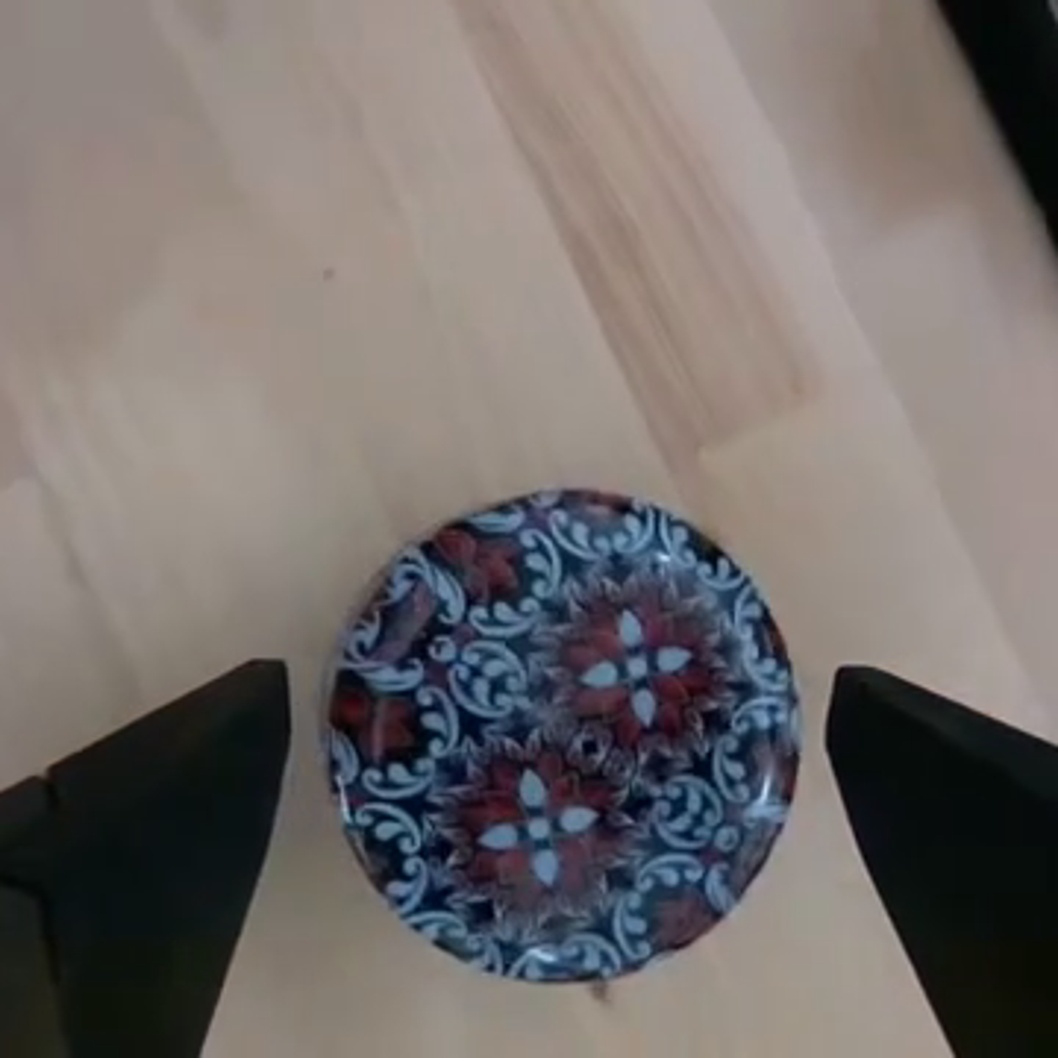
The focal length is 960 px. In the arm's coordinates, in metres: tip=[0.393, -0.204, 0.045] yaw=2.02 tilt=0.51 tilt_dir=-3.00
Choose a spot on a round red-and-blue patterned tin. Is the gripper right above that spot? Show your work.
Round red-and-blue patterned tin: pixel (565, 730)
Going straight down, the gripper lands at: (543, 702)
Error right in the picture ≈ 0.003 m
Error up in the picture ≈ -0.004 m
Picture right, in the arm's axes = (cos(yaw), sin(yaw)) = (cos(2.02), sin(2.02)) = (-0.434, 0.901)
Picture up, in the arm's axes = (-sin(yaw), cos(yaw)) = (-0.901, -0.434)
Move = error right × picture right + error up × picture up = 0.003 × (-0.434, 0.901) + (-0.004) × (-0.901, -0.434) = (0.002, 0.004) m
New position = tip + move = (0.393, -0.204) + (0.002, 0.004) = (0.395, -0.200) m
Length of the move = √(0.002² + 0.004²) = 0.004 m
Lined up (within 0.02 m)? 0.004 < 0.02, so yes
